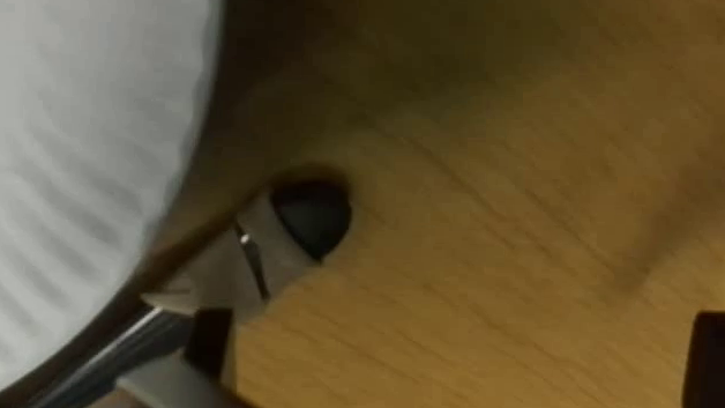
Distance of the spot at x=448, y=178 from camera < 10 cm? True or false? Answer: false
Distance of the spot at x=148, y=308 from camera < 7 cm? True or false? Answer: false
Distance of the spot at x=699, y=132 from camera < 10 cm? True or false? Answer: false
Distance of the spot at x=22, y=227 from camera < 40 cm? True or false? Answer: true
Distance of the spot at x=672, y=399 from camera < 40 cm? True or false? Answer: true
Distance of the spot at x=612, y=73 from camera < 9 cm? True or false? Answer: false
